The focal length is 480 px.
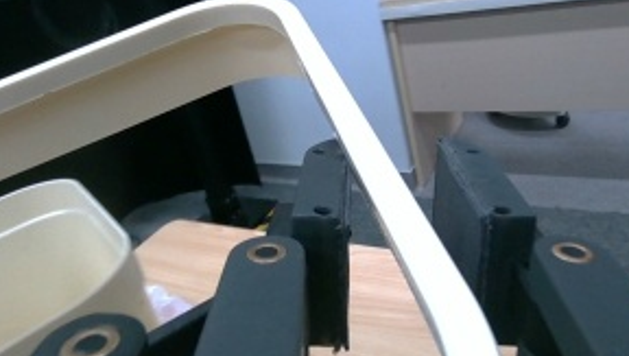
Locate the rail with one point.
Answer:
[372, 180]

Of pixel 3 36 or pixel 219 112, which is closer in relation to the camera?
pixel 3 36

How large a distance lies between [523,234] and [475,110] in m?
1.58

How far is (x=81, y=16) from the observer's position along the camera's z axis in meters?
1.54

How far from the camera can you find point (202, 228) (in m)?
0.82

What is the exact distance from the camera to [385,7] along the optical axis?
148.6cm

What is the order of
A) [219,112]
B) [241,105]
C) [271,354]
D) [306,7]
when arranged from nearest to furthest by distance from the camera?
[271,354]
[306,7]
[219,112]
[241,105]

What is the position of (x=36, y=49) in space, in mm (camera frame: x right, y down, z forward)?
(-821, -384, 1444)

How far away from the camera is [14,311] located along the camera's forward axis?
1.134 feet

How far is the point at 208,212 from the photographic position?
6.323 feet

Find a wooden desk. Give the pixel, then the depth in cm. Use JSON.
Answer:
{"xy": [592, 27], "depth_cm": 121.1}

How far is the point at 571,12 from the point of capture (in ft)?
3.99

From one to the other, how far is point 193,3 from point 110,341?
165.6cm

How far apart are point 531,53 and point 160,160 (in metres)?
1.40

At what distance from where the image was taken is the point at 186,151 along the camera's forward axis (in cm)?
186.5

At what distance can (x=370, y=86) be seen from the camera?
1680 millimetres

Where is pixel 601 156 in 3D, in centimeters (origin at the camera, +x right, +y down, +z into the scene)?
(105.3, -7.8, 165.2)

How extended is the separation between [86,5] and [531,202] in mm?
1600
